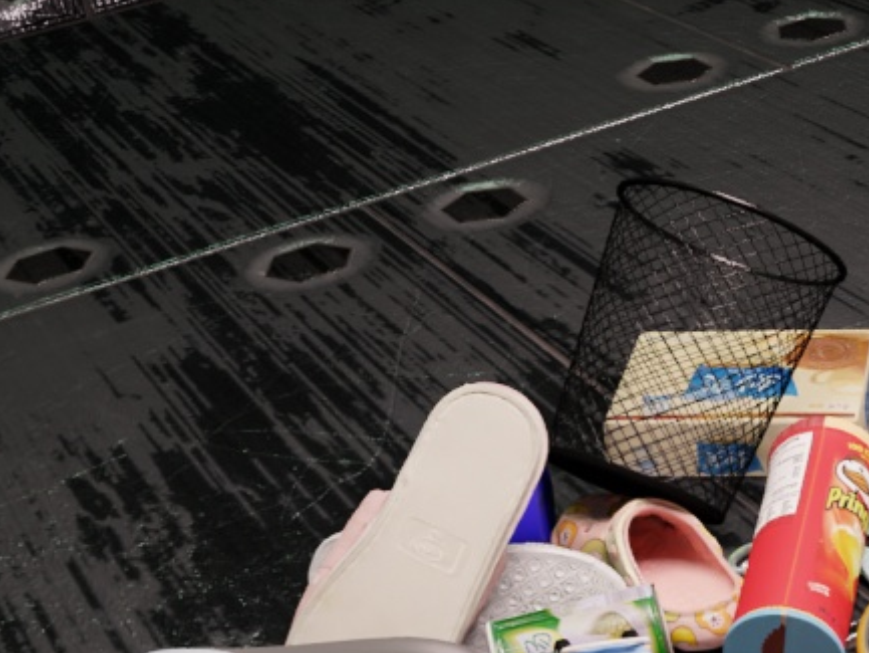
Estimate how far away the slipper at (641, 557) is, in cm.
133.0
